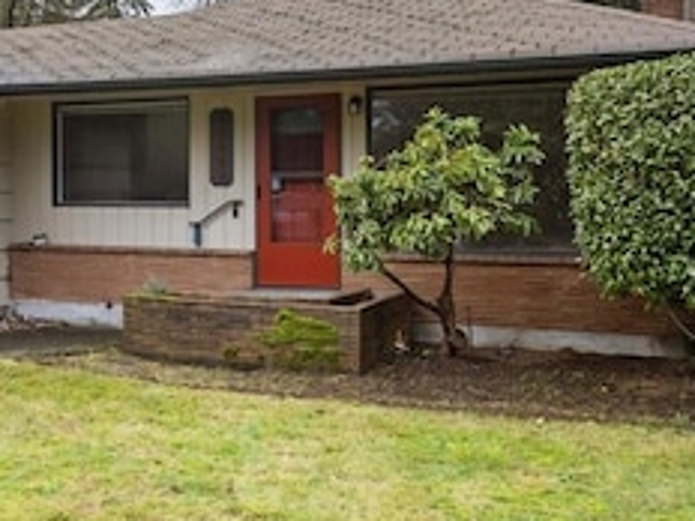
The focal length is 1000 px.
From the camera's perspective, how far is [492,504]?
16.3 feet

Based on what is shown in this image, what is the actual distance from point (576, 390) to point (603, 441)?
1.31 m

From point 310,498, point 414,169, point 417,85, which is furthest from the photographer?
point 417,85

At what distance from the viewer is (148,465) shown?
5.35 m

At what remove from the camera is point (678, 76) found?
6.67 m

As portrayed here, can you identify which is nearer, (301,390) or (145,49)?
(301,390)

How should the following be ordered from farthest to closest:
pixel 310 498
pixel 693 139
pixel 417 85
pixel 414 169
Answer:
pixel 417 85
pixel 414 169
pixel 693 139
pixel 310 498

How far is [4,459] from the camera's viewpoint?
5328mm

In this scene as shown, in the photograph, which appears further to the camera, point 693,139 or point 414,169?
point 414,169

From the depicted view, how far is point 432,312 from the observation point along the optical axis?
9.14 m

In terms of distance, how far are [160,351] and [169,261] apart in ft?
5.61

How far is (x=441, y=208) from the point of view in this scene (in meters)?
7.67

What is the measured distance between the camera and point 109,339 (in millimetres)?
9291

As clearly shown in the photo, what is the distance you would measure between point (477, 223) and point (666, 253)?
1377 mm

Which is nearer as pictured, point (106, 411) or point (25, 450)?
point (25, 450)

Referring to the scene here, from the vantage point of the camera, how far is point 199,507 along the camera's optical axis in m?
4.74

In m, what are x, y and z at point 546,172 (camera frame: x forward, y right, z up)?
(9.01, 1.67, 0.78)

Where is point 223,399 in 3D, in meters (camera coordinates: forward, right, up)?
(7.04, -0.89, -0.97)

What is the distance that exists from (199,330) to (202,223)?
71.9 inches

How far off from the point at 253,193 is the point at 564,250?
2.88m

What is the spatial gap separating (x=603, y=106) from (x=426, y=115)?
7.32 feet

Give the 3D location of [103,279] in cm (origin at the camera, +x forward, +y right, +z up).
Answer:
(1023, -256, -20)

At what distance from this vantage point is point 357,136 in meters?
9.39
